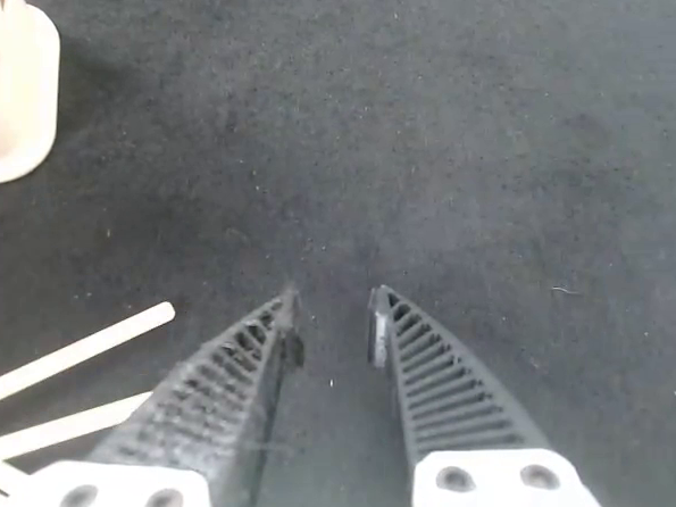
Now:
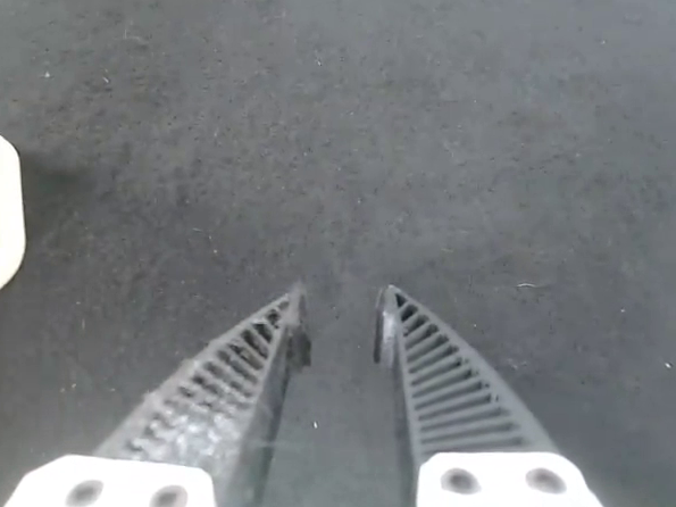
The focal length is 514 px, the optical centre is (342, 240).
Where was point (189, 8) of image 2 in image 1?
out of view
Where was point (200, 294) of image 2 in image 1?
[236, 229]
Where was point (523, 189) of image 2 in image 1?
[576, 194]
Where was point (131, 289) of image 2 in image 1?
[164, 207]
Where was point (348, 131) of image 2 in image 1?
[413, 95]
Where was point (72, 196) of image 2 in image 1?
[113, 95]
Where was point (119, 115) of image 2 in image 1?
[176, 20]
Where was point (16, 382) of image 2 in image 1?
[28, 278]
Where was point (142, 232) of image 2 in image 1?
[184, 151]
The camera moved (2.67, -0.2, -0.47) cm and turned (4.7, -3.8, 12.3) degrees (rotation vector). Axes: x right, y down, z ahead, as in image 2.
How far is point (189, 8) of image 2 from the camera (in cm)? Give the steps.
Same point in image 1: out of view, so can't triangulate
Estimated depth ≈ 23.3 cm
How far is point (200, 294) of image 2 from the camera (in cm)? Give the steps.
Same point in image 1: (236, 229)
Lens distortion: small
With the camera's turn undone = (236, 229) rotated by (-4.7, 3.8, -12.3) degrees = (275, 290)
Disparity in x = 275 − 200 = 75 px
Pixels from centre = 275 − 342 = -67 px
Depth = (focal length × move right − pixels from centre × move ahead) / disparity = (514 × 2.67 − (-67) × (-0.47)) / 75 = (1372.38 − 31.49) / 75 = 1340.89 / 75 = 17.9 cm
